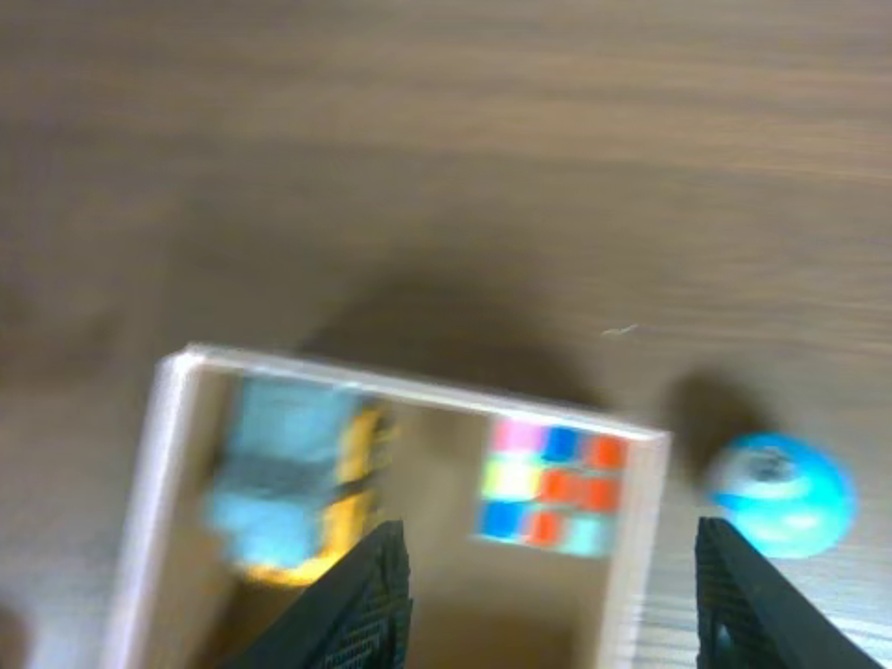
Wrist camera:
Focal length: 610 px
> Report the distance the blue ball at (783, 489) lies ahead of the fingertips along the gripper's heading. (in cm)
14.5
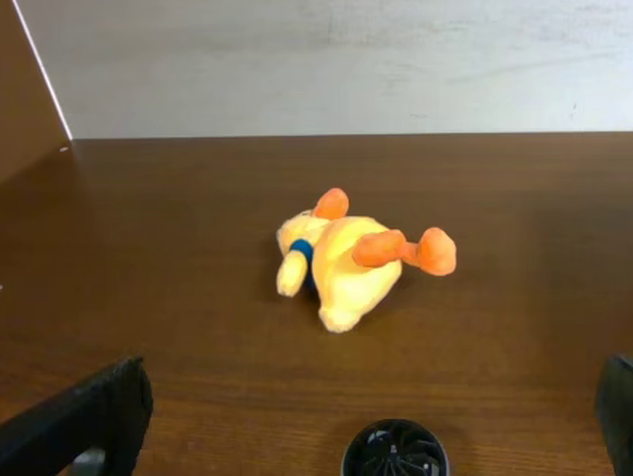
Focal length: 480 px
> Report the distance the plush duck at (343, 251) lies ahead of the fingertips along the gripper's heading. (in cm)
20.4
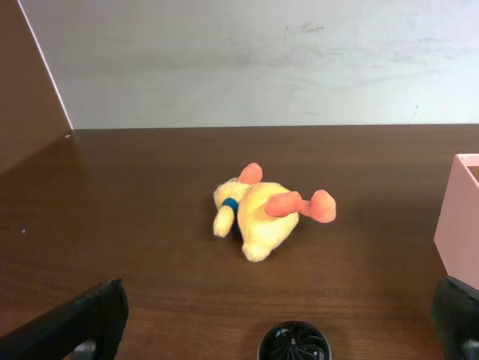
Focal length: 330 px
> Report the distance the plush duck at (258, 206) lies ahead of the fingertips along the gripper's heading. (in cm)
20.4
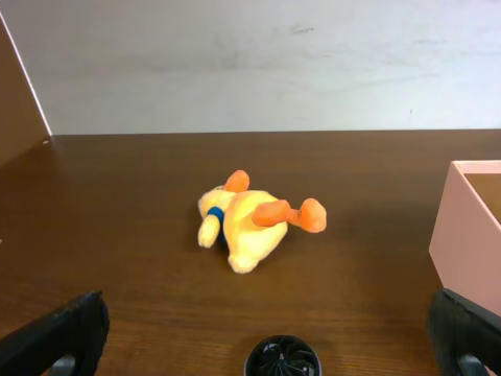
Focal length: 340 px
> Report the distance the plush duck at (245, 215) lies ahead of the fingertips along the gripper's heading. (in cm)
20.4
